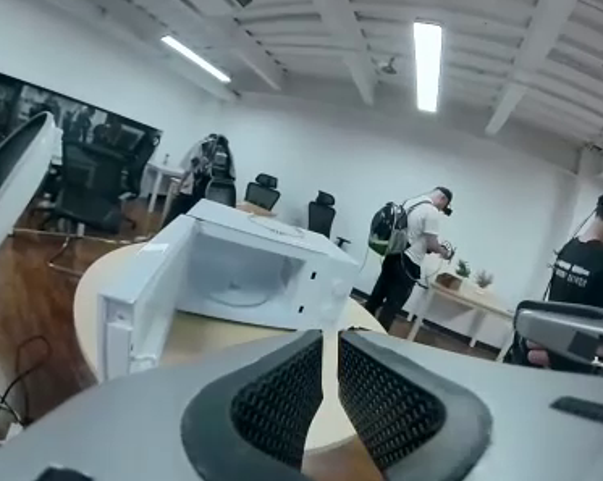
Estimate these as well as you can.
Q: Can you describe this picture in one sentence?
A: A robot gripper faces a white microwave with its door open on a round table, in a white-walled room with people, office chairs and small plants in the background.
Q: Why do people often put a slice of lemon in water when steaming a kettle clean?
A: The acid in lemon helps dissolve limescale, and it leaves a fresh smell.
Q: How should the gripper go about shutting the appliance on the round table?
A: Push the outer edge of the open door gently in an arc toward the body until it latches.
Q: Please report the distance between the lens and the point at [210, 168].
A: 2.08 m
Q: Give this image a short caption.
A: Gripper before an open microwave
